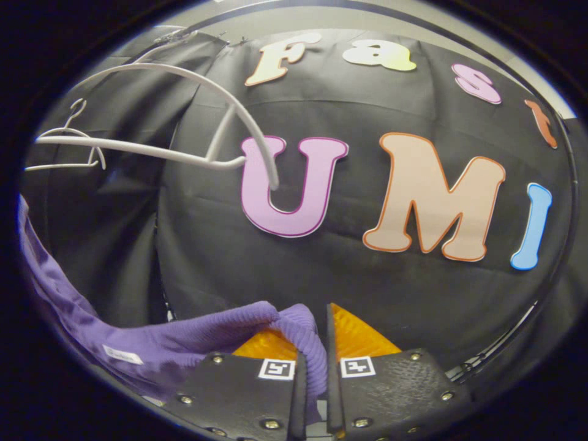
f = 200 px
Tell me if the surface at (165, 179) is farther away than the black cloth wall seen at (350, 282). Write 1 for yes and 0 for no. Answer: 1
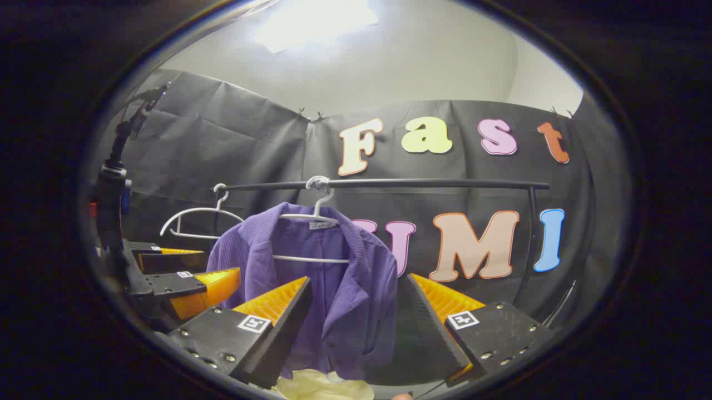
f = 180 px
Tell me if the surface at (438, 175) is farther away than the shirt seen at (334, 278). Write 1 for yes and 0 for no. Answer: 1
